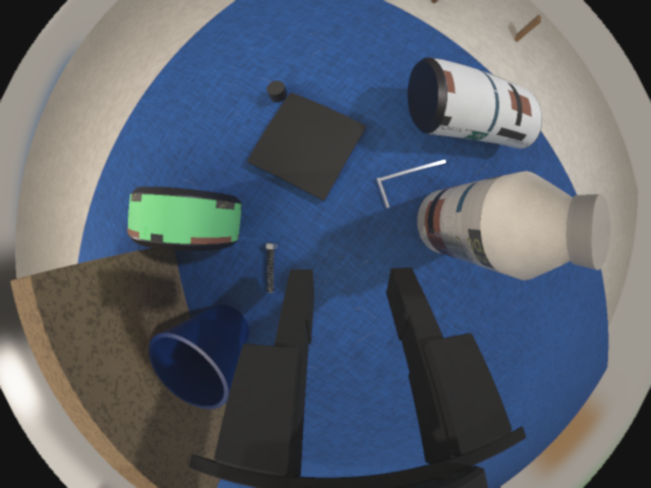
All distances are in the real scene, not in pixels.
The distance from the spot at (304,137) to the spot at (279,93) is 5cm.
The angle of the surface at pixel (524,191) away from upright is 29°.
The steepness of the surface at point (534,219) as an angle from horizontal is 61°.
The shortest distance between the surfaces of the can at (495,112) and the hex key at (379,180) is 2cm.
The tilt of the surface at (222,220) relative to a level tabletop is 70°.
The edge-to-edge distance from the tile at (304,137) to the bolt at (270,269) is 5cm.
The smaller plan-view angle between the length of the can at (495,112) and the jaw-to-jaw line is 4°.
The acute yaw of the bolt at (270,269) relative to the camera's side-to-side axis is 87°.
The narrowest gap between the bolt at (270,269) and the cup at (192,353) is 4cm.
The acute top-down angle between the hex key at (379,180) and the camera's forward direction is 72°.
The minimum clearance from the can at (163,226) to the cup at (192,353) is 5cm.
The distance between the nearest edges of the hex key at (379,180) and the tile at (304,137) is 3cm.
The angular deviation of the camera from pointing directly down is 6°.
